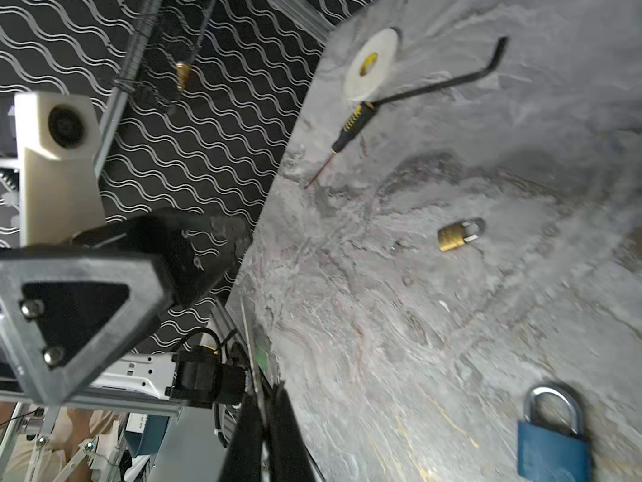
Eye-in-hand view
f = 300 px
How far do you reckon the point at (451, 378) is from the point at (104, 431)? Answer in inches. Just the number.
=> 53.7
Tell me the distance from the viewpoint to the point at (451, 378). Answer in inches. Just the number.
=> 12.5
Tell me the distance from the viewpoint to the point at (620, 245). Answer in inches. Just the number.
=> 10.4
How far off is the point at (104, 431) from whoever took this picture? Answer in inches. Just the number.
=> 42.3
